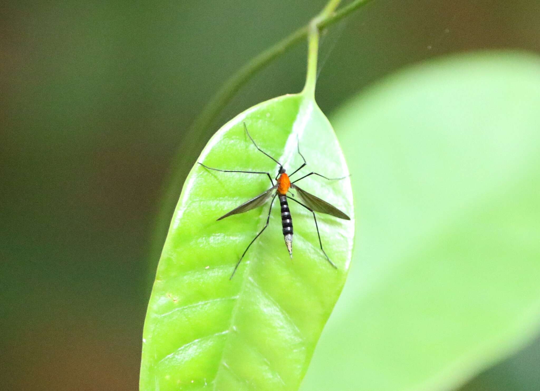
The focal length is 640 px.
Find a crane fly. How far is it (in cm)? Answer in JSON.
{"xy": [283, 201], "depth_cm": 11.0}
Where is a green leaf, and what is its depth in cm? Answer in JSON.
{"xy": [265, 278], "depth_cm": 10.6}
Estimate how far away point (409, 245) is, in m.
0.133
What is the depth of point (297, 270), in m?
0.106
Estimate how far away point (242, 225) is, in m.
0.108
